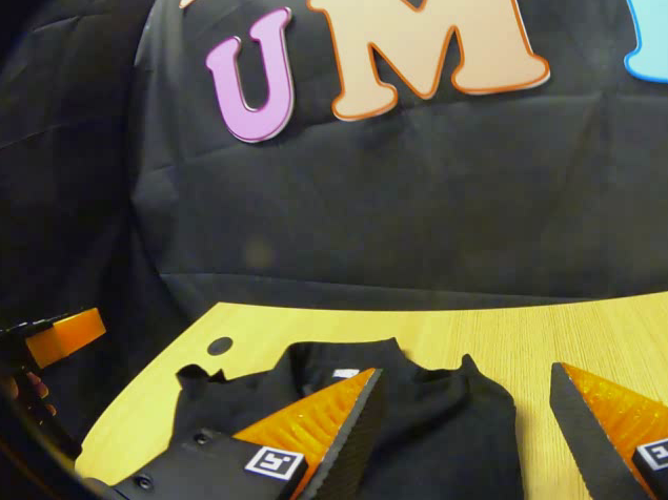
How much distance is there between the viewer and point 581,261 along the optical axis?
428 mm

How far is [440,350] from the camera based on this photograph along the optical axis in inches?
15.53

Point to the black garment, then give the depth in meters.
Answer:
(424, 466), 0.225 meters

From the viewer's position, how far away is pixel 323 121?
595 mm

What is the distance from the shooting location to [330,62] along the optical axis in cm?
54.0

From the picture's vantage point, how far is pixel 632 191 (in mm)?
347

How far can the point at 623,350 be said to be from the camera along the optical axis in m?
0.27

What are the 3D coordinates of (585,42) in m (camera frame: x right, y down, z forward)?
(0.311, -0.347, 0.309)

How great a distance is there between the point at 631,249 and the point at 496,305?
0.25 metres

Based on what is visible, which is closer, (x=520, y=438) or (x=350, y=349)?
(x=520, y=438)

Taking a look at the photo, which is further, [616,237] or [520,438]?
[616,237]

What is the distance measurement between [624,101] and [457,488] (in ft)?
1.83

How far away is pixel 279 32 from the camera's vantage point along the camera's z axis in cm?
57.0

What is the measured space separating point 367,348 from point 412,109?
407 mm

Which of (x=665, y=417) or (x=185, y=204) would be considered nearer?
(x=665, y=417)

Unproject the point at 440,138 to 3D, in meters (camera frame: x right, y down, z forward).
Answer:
(0.153, -0.199, 0.493)

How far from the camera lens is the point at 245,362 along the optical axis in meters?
0.49

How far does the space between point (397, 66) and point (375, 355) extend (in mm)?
489
